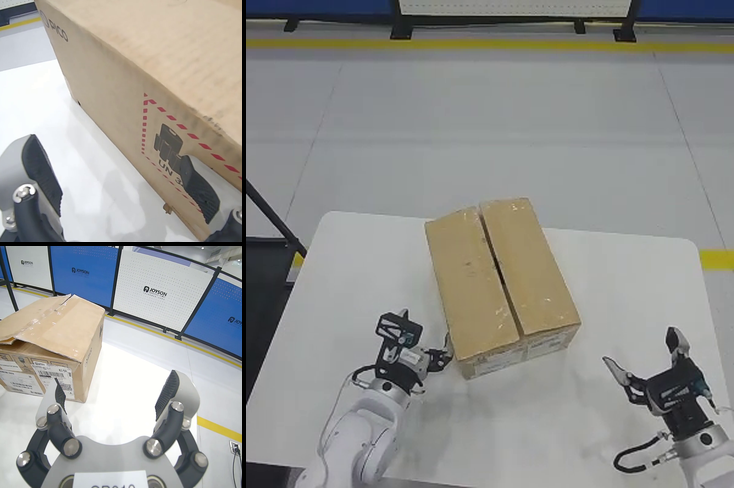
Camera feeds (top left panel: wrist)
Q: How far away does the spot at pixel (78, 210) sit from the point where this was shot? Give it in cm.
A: 21.3 cm.
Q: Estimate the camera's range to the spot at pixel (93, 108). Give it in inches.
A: Looks like 9.5 in.
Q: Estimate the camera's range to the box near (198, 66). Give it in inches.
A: 3.8 in, roughly.
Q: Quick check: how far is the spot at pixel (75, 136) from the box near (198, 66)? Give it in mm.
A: Close to 223 mm.
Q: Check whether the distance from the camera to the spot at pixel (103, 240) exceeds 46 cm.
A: No.
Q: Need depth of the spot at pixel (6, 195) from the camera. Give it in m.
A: The spot at pixel (6, 195) sits about 0.082 m away.
